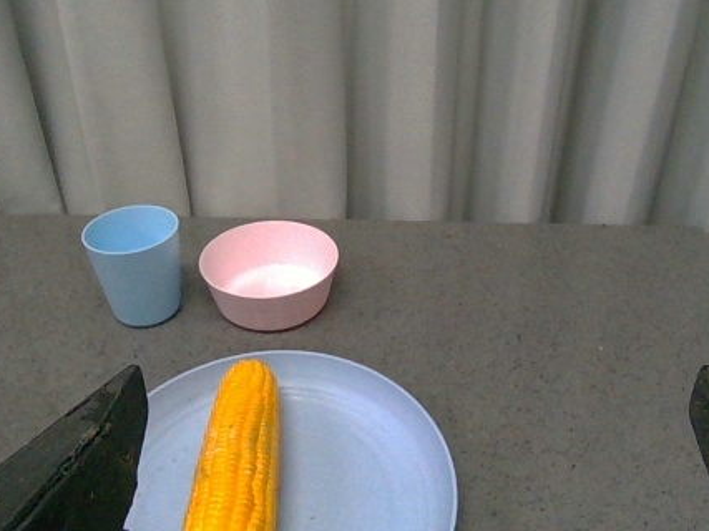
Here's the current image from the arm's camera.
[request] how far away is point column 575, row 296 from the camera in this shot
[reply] 0.591 m
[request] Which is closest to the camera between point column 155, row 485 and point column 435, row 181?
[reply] Point column 155, row 485
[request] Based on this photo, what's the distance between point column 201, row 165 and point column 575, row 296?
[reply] 0.394 m
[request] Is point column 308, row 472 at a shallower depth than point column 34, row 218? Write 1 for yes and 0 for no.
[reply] 1
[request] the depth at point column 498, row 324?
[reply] 0.556 m
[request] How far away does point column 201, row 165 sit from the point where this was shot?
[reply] 0.690 m
